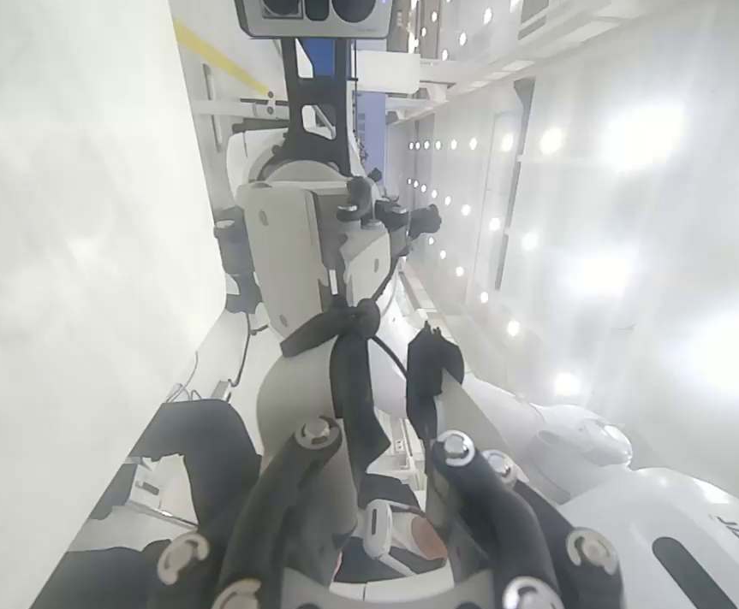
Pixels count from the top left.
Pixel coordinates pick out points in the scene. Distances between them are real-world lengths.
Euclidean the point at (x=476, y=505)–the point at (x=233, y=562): 0.047 metres
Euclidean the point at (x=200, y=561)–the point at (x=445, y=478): 0.049 metres
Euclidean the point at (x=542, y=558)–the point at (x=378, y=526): 1.141 metres
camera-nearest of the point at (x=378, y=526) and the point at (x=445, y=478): the point at (x=445, y=478)
